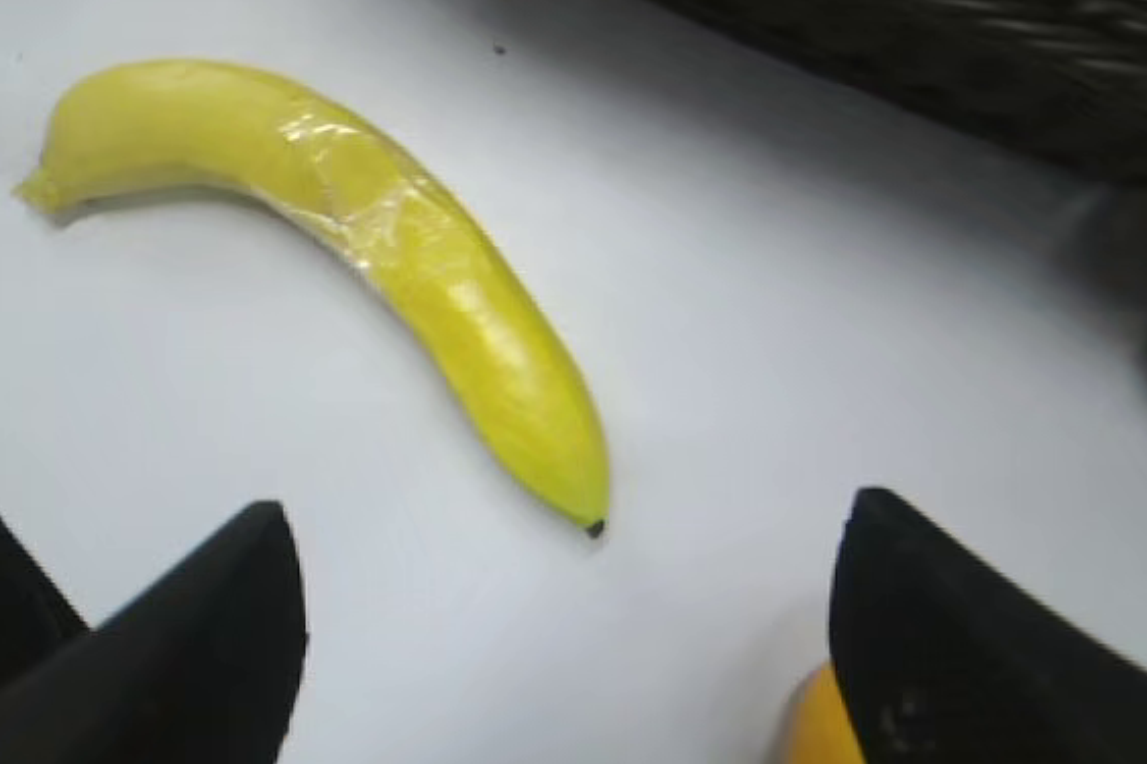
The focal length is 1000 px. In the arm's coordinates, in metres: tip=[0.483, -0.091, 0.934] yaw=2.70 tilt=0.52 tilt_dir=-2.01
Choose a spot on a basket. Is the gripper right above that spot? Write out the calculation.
Basket: at (1068, 41)
Going straight down, the gripper lands at: (562, 519)
Error right in the picture: about 0.101 m
Error up in the picture: about 0.098 m
Picture right, in the arm's axes = (cos(yaw), sin(yaw)) = (cos(2.70), sin(2.70)) = (-0.904, 0.427)
Picture up, in the arm's axes = (-sin(yaw), cos(yaw)) = (-0.427, -0.904)
Move = error right * picture right + error up * picture up = 0.101 * (-0.904, 0.427) + 0.098 * (-0.427, -0.904) = (-0.133, -0.045) m
Target = tip + move = (0.483, -0.091) + (-0.133, -0.045) = (0.350, -0.136) m
Distance to move = sqrt((-0.133)^2 + (-0.045)^2) = 0.140 m
Lined up (within 0.02 m)? 0.140 >= 0.02, so no
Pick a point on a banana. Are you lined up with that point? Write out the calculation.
Banana: at (161, 123)
Going straight down, the gripper lands at: (562, 519)
Error right in the picture: about -0.100 m
Error up in the picture: about 0.101 m
Picture right, in the arm's axes = (cos(yaw), sin(yaw)) = (cos(2.70), sin(2.70)) = (-0.904, 0.427)
Picture up, in the arm's axes = (-sin(yaw), cos(yaw)) = (-0.427, -0.904)
Move = error right * picture right + error up * picture up = -0.100 * (-0.904, 0.427) + 0.101 * (-0.427, -0.904) = (0.047, -0.134) m
Target = tip + move = (0.483, -0.091) + (0.047, -0.134) = (0.530, -0.225) m
Distance to move = sqrt(0.047^2 + (-0.134)^2) = 0.142 m
Lined up (within 0.02 m)? 0.142 >= 0.02, so no
